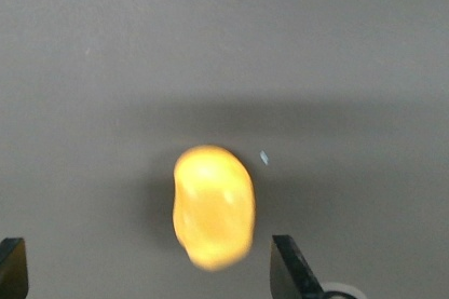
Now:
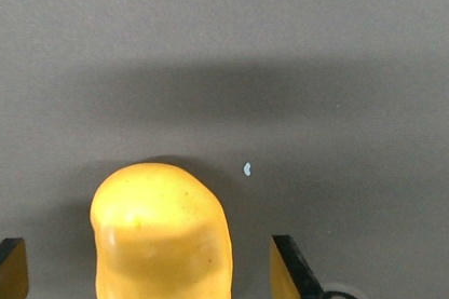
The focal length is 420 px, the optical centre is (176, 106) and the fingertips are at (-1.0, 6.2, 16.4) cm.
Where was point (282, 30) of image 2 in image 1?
[296, 76]
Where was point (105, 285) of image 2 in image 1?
[182, 212]
